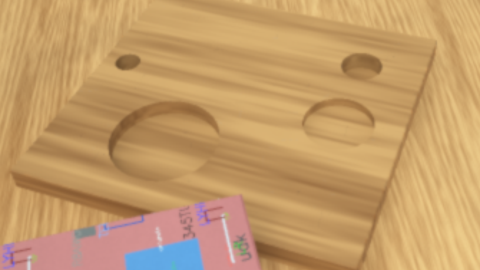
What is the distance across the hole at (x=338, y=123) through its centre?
3 cm

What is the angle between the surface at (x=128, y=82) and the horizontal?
0 degrees

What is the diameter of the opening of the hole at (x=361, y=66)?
2 cm

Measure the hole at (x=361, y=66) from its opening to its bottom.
1 cm

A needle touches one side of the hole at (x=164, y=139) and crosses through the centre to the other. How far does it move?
5 cm

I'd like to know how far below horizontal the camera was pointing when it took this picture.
45 degrees

